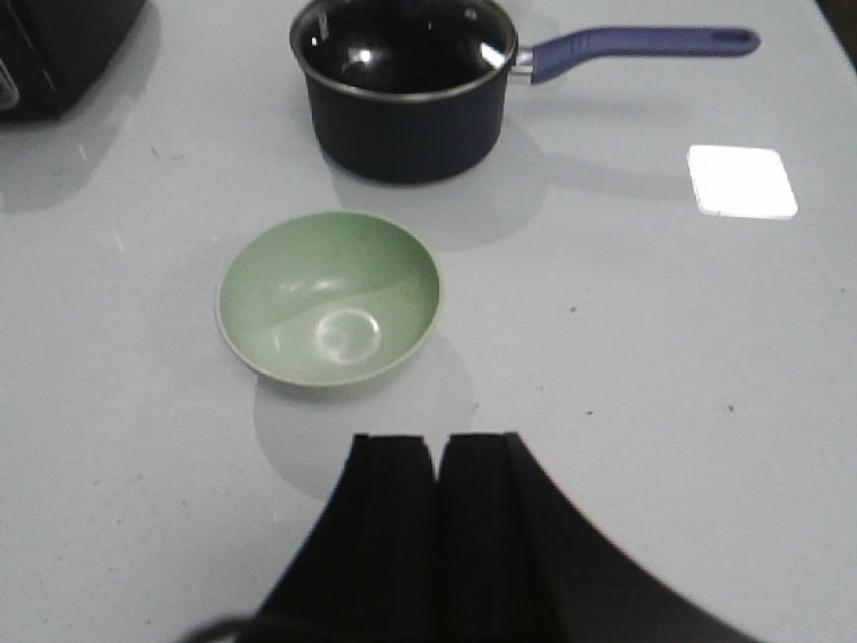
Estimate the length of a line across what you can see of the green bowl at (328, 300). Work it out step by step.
Physical size ≈ 13.5 cm
Edges: (218, 299), (439, 299)
Apparent size = 439 − 218 = 221 px
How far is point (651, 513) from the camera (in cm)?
37.4
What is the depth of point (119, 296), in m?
0.461
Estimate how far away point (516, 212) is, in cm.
51.6
